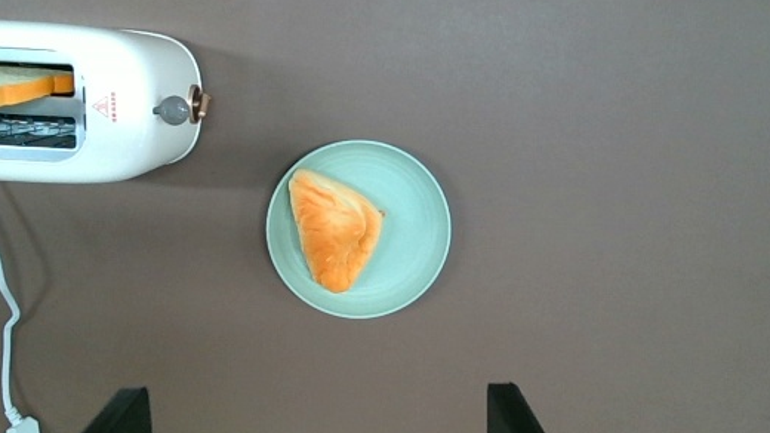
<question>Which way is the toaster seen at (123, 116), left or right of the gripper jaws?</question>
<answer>left</answer>
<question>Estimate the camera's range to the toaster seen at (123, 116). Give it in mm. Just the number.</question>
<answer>455</answer>
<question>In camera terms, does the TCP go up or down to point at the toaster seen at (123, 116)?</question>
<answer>up</answer>
